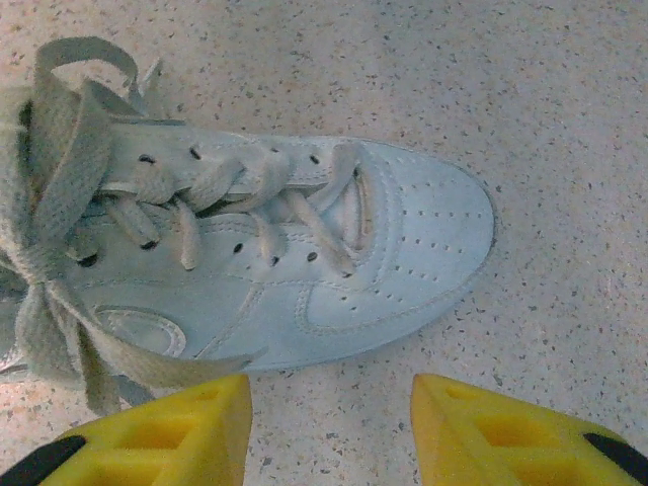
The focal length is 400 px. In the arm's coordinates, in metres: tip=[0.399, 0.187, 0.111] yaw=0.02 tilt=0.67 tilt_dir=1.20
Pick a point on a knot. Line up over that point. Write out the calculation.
Knot: pixel (34, 262)
Where the gripper would land: (284, 361)
Error right in the image ≈ -0.059 m
Error up in the image ≈ 0.028 m
Image right, in the arm's axes = (cos(yaw), sin(yaw)) = (cos(0.02), sin(0.02)) = (1.000, 0.020)
Image up, in the arm's axes = (-sin(yaw), cos(yaw)) = (-0.020, 1.000)
Move = error right × image right + error up × image up = -0.059 × (1.000, 0.020) + 0.028 × (-0.020, 1.000) = (-0.060, 0.027) m
Goal = tip + move = (0.399, 0.187) + (-0.060, 0.027) = (0.339, 0.214) m
Length of the move = √((-0.060)² + 0.027²) = 0.066 m
Lined up already (within 0.02 m)? 0.066 ≥ 0.02, so no
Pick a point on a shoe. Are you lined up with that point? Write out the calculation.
Shoe: pixel (178, 255)
Where the gripper would land: (284, 361)
Error right in the image ≈ -0.036 m
Error up in the image ≈ 0.034 m
Image right, in the arm's axes = (cos(yaw), sin(yaw)) = (cos(0.02), sin(0.02)) = (1.000, 0.020)
Image up, in the arm's axes = (-sin(yaw), cos(yaw)) = (-0.020, 1.000)
Move = error right × image right + error up × image up = -0.036 × (1.000, 0.020) + 0.034 × (-0.020, 1.000) = (-0.037, 0.033) m
Goal = tip + move = (0.399, 0.187) + (-0.037, 0.033) = (0.362, 0.220) m
Length of the move = √((-0.037)² + 0.033²) = 0.050 m
Lined up (within 0.02 m)? 0.050 ≥ 0.02, so no
